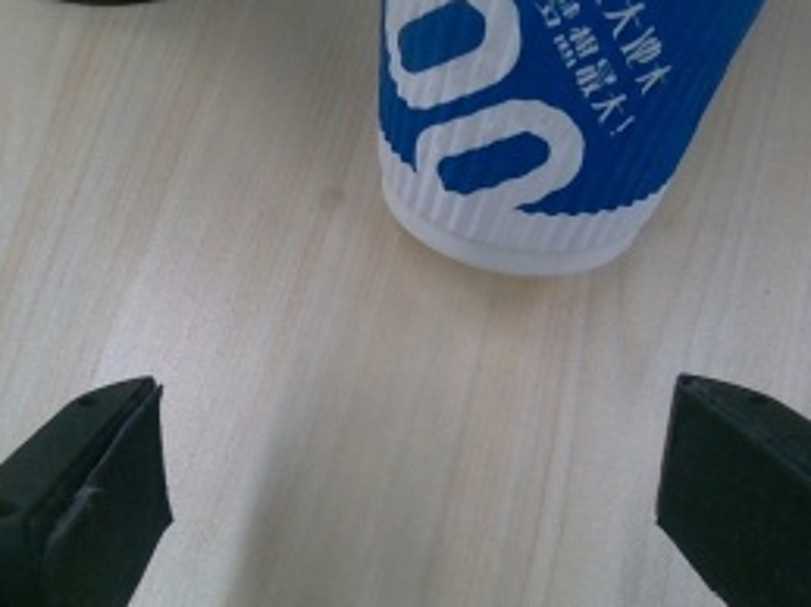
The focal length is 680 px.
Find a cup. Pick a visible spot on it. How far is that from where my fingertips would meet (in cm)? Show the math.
Where the fingertips would meet: pixel (406, 417), depth ≈ 11.4 cm
Cup: pixel (549, 92), depth ≈ 11.0 cm
Forward = object depth − fingertip depth = 11.0 − 11.4 = -0.4 cm
Right of the fingertips ≈ 2.3 cm
Down from the fingertips ≈ -5.3 cm
Straight-line distance = √(forward² + right² + down²) = √((-0.4)² + 2.3² + (-5.3)²) = 5.8 cm
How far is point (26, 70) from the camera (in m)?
0.169
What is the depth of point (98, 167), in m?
0.164
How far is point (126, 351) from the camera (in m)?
0.154
